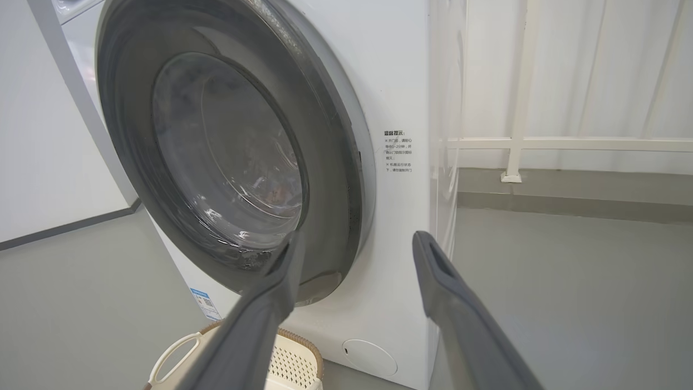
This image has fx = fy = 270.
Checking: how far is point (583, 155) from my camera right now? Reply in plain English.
The camera sees point (583, 155) at a depth of 96.4 centimetres.
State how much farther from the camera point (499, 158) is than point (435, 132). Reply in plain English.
Compared with point (435, 132), point (499, 158) is farther from the lens by 75.0 centimetres.
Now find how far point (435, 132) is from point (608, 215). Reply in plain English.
distance from point (608, 215) to point (435, 132) is roughly 94.9 centimetres
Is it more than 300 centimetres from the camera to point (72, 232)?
no
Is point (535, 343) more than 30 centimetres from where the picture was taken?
yes
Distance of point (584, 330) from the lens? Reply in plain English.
As far as I can tell, point (584, 330) is 53.1 centimetres from the camera.
